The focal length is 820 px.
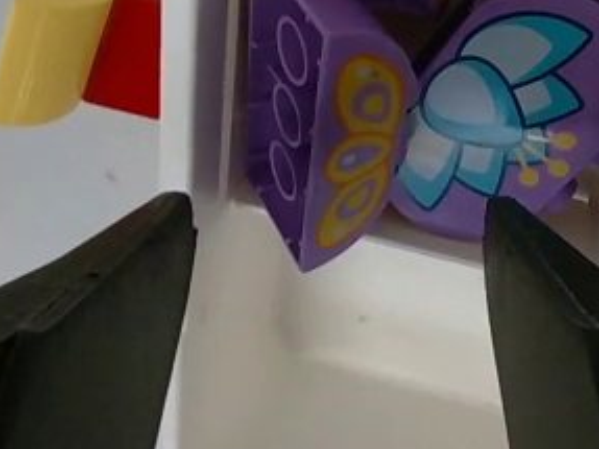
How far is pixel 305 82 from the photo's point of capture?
0.15 meters

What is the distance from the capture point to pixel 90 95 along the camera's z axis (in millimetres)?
193

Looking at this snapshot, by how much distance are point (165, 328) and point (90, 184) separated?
0.13 meters

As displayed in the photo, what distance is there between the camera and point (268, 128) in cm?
17.2

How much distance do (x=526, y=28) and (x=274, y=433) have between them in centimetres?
14.2

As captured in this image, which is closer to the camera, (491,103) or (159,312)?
(159,312)

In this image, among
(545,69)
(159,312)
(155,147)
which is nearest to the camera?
(159,312)

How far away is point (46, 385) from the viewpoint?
0.09 meters

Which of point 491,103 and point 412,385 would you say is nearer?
point 491,103

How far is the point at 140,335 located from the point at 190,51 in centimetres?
5.3

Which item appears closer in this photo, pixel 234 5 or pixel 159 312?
pixel 159 312

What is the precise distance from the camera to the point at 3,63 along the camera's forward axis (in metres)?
0.17

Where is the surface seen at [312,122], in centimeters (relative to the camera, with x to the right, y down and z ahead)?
(0.2, -1.9, 14.9)

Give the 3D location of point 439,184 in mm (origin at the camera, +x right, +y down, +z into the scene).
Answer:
(30, -9, 175)

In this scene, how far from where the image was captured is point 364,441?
0.798ft

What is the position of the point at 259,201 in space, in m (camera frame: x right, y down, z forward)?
(-0.009, -0.006, 0.188)

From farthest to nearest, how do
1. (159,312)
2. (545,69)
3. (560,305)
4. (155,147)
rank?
1. (155,147)
2. (545,69)
3. (159,312)
4. (560,305)

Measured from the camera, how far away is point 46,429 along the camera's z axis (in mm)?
90

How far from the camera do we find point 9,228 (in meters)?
0.28

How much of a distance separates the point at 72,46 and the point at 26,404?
108mm

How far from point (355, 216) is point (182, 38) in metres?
0.05

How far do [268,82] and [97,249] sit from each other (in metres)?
0.06

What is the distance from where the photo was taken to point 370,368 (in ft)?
0.85
